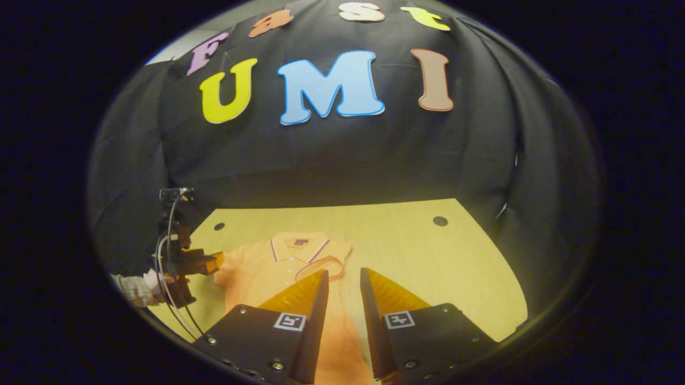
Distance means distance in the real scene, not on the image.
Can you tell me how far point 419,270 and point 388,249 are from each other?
11.3 cm

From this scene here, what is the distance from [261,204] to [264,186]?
0.104 metres

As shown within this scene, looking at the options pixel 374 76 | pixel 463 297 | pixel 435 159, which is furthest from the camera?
pixel 435 159

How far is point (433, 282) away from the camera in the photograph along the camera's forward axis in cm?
30.5

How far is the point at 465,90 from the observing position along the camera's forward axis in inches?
15.39

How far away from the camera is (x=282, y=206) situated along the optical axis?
70.6 cm

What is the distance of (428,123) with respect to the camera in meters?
0.492

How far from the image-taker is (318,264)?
375 millimetres

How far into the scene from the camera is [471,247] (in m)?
0.368

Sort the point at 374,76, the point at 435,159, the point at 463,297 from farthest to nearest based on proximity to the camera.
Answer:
1. the point at 435,159
2. the point at 374,76
3. the point at 463,297

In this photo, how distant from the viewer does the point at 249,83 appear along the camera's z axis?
44.5 centimetres

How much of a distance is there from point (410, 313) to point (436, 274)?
1.136 feet

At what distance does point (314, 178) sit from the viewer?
25.02 inches

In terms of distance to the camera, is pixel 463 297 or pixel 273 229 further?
pixel 273 229

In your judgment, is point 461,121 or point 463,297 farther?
point 461,121

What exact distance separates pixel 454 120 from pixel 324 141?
1.610 ft

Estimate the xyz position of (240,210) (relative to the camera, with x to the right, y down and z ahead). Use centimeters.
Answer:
(-47.9, 7.4, 69.4)

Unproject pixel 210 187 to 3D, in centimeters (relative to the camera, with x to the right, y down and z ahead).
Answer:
(-66.0, -5.4, 66.2)

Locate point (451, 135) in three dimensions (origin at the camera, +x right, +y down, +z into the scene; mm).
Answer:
(399, -258, 498)

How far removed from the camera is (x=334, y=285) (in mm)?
338

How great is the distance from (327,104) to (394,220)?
0.503 meters

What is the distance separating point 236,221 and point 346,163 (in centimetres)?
52.3
